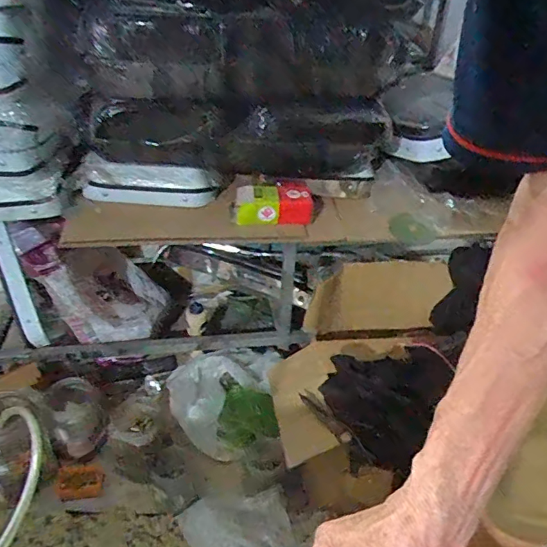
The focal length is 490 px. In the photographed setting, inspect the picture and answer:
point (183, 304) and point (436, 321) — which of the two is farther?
point (183, 304)

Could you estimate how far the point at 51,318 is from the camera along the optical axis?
1333mm

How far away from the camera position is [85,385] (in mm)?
1331

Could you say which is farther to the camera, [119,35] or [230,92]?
[230,92]

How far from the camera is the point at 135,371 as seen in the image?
150.1cm

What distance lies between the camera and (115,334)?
145.1 cm

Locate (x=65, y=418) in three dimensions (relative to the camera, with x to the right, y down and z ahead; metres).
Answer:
(-0.498, 0.346, 1.171)

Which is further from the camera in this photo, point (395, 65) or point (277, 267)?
point (277, 267)

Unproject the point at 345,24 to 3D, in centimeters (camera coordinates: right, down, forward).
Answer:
(13.1, -45.7, 89.7)

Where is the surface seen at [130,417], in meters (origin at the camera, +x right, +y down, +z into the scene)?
(-0.357, 0.359, 1.219)

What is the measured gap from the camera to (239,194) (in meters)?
1.07

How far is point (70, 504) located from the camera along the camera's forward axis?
44.47 inches

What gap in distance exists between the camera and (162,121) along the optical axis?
0.99 meters

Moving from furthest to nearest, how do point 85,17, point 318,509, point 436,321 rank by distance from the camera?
1. point 436,321
2. point 318,509
3. point 85,17

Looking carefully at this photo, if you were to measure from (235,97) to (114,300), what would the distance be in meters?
0.69

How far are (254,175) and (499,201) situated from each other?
0.56 meters

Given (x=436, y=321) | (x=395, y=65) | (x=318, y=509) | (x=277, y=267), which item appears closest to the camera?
(x=395, y=65)

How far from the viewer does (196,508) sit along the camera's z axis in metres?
1.11

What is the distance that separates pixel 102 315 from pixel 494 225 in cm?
104.7

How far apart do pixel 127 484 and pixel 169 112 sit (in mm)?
875

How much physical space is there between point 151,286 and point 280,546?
859 mm

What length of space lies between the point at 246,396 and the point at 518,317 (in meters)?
1.07

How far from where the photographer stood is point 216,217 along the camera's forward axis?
3.417 feet
